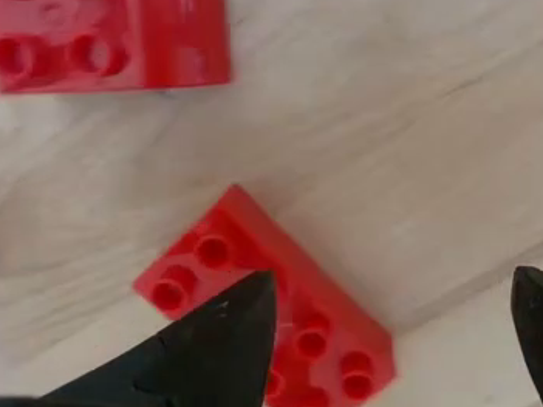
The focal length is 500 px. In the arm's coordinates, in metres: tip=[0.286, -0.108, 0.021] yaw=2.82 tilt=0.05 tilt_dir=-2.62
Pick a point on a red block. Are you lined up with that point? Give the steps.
Red block: pixel (296, 293)
Going straight down, the gripper lands at: (378, 241)
Error right in the image ≈ -0.022 m
Error up in the image ≈ -0.006 m
Image right, in the arm's axes = (cos(yaw), sin(yaw)) = (cos(2.82), sin(2.82)) = (-0.949, 0.316)
Image up, in the arm's axes = (-sin(yaw), cos(yaw)) = (-0.316, -0.949)
Move = error right × image right + error up × image up = -0.022 × (-0.949, 0.316) + (-0.006) × (-0.316, -0.949) = (0.023, -0.001) m
Goal = tip + move = (0.286, -0.108) + (0.023, -0.001) = (0.309, -0.109) m
Distance to move = √(0.023² + (-0.001)²) = 0.023 m
Lined up (within 0.02 m)? 0.023 ≥ 0.02, so no
